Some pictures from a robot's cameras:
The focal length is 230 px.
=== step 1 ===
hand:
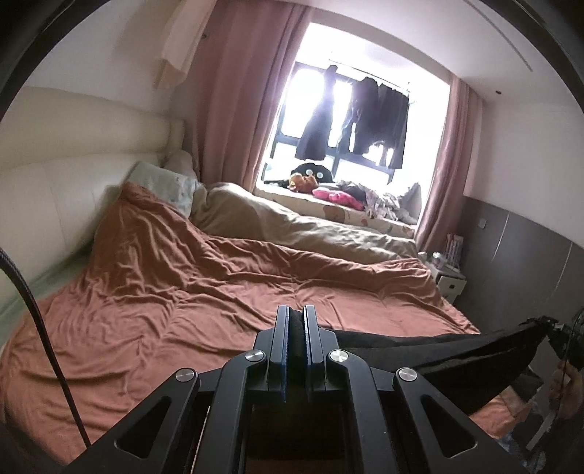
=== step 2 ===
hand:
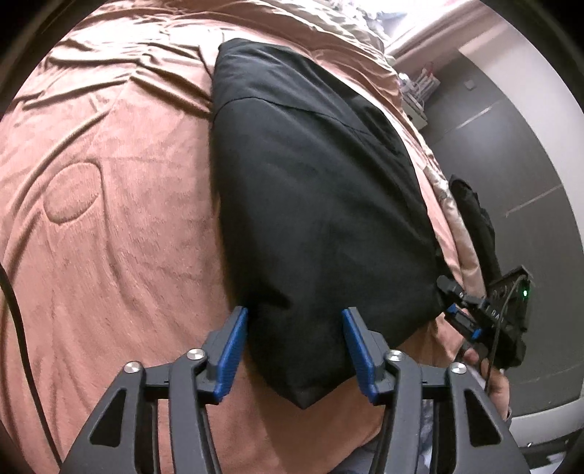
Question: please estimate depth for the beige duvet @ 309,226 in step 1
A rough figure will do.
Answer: 4 feet.

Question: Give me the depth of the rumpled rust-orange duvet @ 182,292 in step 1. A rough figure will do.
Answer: Roughly 2 feet.

